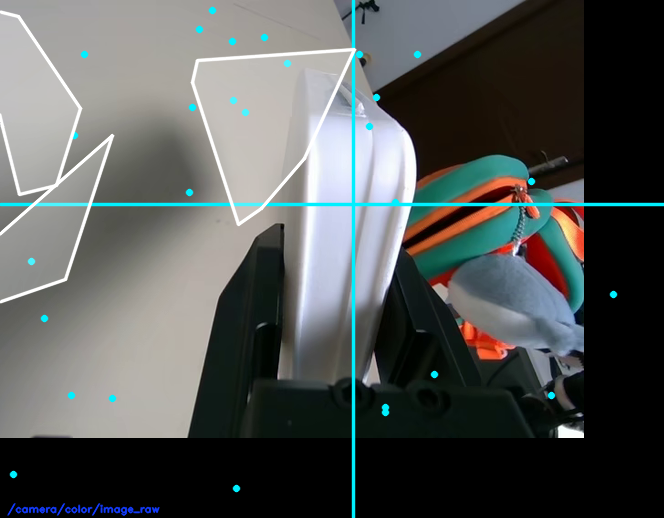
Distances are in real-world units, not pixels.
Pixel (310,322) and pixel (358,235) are 1in apart.
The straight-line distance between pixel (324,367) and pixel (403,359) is 1in.
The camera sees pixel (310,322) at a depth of 4in.
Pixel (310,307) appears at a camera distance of 4in.
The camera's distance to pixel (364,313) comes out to 4in.
